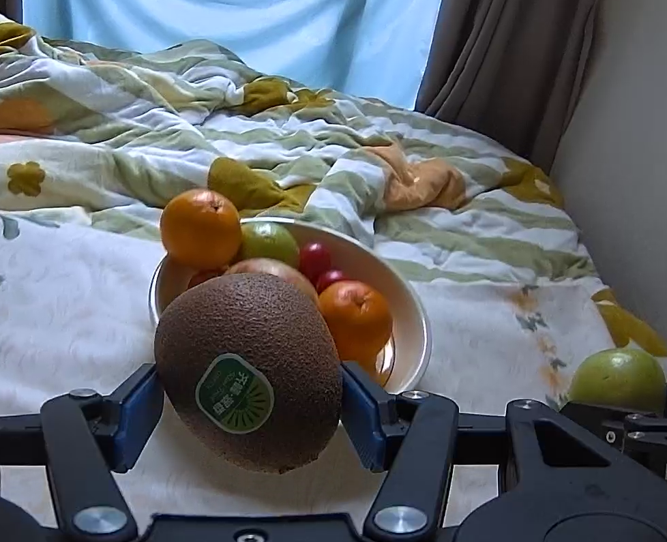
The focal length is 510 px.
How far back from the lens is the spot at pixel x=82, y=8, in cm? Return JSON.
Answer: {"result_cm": 130.5}
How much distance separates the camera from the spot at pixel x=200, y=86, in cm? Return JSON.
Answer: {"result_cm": 107.3}
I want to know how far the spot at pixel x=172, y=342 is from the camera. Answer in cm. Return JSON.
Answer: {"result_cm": 12.6}
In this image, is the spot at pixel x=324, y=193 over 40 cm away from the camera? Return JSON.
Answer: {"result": true}
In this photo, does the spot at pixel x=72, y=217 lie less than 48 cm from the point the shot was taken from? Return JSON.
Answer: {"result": false}
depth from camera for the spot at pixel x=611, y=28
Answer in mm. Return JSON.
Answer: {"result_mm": 1099}
